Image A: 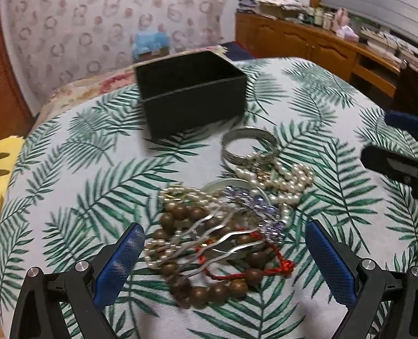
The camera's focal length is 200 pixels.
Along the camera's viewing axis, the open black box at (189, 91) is 20.2 centimetres out.
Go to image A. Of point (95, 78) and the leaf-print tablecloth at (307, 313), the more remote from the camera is point (95, 78).
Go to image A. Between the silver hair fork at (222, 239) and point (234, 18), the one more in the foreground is the silver hair fork at (222, 239).
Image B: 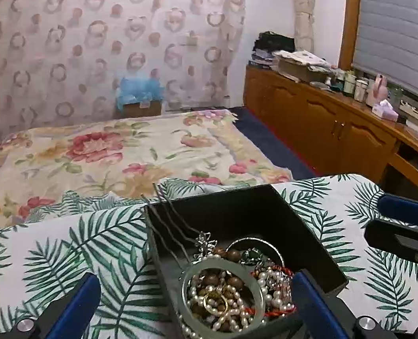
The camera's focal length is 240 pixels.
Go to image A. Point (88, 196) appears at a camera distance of 18.6 centimetres.
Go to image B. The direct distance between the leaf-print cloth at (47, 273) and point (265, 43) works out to 222.7 centimetres.
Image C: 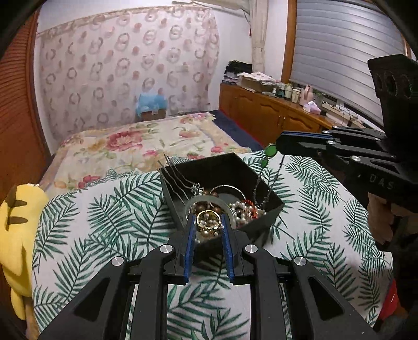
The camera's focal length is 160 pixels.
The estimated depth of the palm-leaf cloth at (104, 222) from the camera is 20.2 centimetres.
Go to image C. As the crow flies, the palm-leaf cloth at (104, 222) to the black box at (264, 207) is 24.1 centimetres.
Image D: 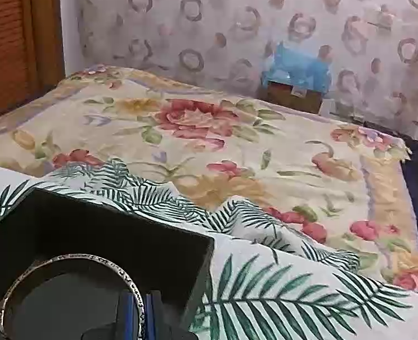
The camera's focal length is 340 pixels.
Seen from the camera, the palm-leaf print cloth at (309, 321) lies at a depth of 21.2 centimetres.
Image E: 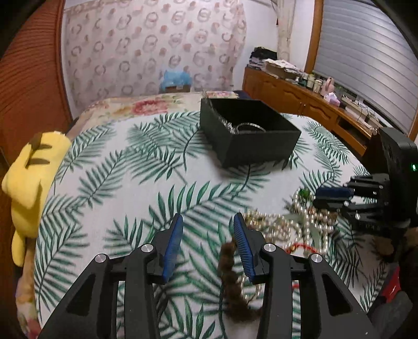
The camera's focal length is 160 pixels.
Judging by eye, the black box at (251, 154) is 21.3 centimetres from the camera.
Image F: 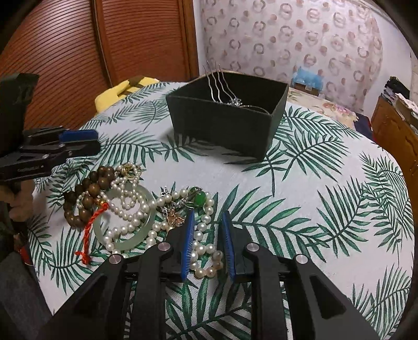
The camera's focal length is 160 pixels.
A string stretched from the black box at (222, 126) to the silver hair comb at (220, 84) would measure 12.5 centimetres.
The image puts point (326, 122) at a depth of 21.4 centimetres.
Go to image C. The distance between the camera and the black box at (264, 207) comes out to 22.1 centimetres.
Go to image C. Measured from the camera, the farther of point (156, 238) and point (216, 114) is point (216, 114).
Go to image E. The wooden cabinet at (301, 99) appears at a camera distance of 124.6 centimetres.
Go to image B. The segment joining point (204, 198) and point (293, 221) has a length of 8.4 centimetres.
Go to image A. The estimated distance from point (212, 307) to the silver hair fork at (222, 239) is 5.3 centimetres.
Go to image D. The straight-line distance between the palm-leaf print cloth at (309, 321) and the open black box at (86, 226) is 16.3 centimetres.
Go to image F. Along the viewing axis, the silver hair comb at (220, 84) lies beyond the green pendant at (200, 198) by 10.3 centimetres.
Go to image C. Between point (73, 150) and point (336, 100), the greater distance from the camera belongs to point (336, 100).
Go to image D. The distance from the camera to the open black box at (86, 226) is 20.5 centimetres.
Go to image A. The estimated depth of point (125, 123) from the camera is 26.4 centimetres.
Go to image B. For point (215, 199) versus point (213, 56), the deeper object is point (213, 56).
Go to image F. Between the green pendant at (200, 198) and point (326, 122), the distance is 25.3 centimetres.
